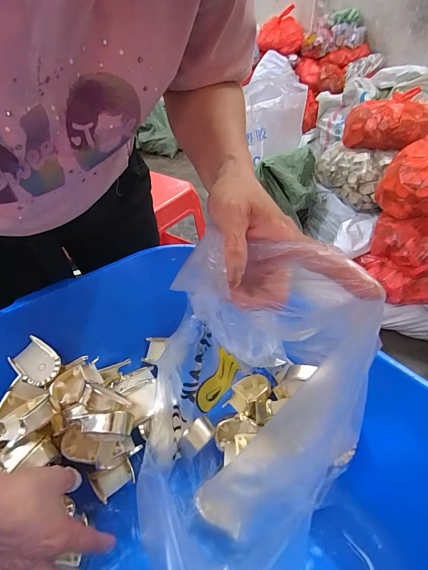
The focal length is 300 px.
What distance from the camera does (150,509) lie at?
0.28 metres

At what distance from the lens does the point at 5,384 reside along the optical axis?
1.314 feet

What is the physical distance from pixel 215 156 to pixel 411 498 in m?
0.40

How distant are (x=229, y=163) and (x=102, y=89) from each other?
104mm

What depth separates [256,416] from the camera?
386mm

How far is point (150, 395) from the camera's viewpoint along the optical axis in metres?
0.40

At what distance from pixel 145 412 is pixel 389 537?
0.30 meters

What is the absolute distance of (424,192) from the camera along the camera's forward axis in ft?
2.81

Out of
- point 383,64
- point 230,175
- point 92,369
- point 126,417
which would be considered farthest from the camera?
point 383,64

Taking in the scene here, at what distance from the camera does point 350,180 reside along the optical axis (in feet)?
3.72

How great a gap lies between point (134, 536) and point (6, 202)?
0.38m

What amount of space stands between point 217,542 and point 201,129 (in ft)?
1.40

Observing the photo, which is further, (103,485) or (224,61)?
(103,485)

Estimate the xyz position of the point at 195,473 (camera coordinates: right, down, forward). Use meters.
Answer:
(-0.024, 0.243, 0.385)

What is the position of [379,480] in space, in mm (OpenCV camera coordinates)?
(186, 221, 336)

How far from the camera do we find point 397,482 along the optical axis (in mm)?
324

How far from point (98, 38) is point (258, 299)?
19.6 centimetres

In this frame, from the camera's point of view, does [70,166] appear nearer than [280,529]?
Yes

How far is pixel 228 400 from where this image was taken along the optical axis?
1.401 ft

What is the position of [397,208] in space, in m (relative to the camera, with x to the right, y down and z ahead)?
(0.575, -0.240, 0.938)

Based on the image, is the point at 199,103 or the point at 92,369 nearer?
the point at 199,103

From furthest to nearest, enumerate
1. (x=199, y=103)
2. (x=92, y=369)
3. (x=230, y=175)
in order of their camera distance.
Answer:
(x=92, y=369)
(x=199, y=103)
(x=230, y=175)

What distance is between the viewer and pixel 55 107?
0.20 m
